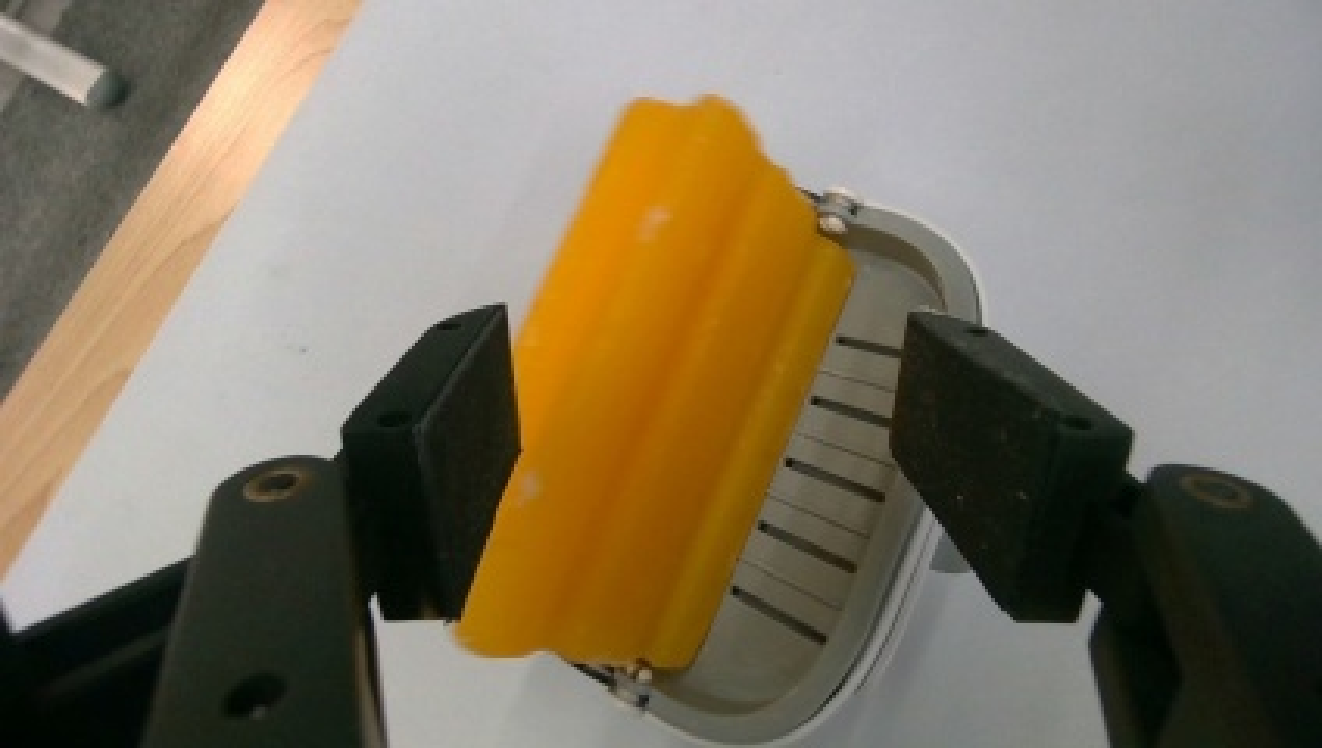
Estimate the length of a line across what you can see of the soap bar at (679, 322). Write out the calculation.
True size: about 12.0 cm
Edges: (547, 649), (754, 138)
Size in the image = sqrt((754 - 547)^2 + (649 - 138)^2) = 551 px
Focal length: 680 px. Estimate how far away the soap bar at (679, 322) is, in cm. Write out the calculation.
Distance from the camera = focal length * true size / size in the image = 680 * 12.0 / 551 = 14.8 cm
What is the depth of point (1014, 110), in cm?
21.2
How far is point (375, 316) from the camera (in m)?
0.230
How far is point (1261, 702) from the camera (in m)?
0.048
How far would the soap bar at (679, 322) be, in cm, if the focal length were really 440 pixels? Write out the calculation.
Distance from the camera = focal length * true size / size in the image = 440 * 12.0 / 551 = 9.6 cm
